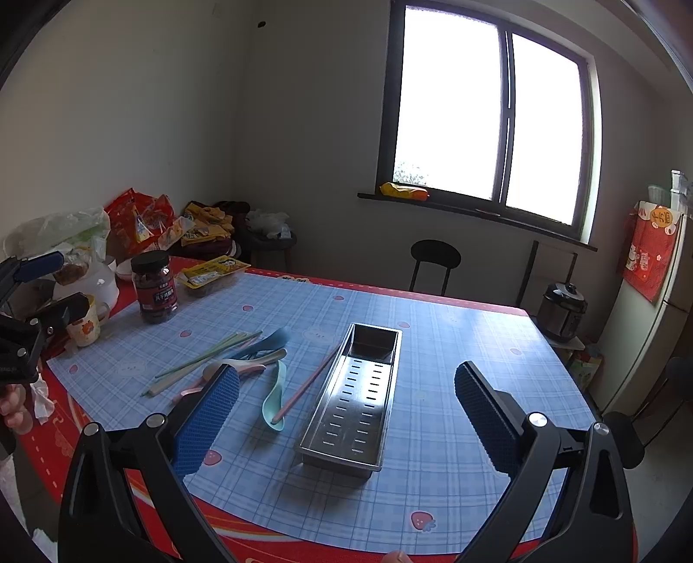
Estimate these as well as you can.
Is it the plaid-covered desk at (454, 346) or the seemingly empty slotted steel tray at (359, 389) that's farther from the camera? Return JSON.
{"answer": "plaid-covered desk"}
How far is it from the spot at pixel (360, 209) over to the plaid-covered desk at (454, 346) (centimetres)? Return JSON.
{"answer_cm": 101}
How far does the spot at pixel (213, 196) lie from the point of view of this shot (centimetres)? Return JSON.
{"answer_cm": 126}
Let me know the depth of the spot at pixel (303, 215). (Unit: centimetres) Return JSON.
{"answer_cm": 142}
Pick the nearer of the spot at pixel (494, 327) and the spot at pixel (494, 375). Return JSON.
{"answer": "spot at pixel (494, 375)"}
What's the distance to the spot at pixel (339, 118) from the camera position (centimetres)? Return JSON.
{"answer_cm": 120}
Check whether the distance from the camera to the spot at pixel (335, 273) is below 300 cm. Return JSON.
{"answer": true}
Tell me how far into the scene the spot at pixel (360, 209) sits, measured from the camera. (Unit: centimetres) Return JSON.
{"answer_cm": 136}
